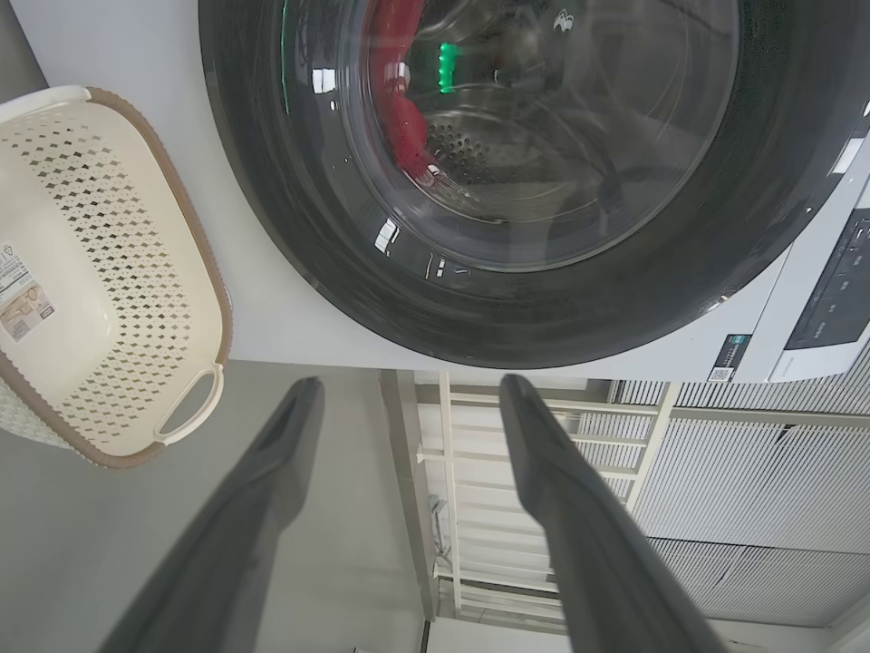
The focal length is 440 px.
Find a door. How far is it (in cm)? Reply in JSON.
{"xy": [283, 228], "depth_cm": 41.2}
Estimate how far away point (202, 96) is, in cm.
39.6
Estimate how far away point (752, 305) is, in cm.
43.5
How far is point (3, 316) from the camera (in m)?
0.408
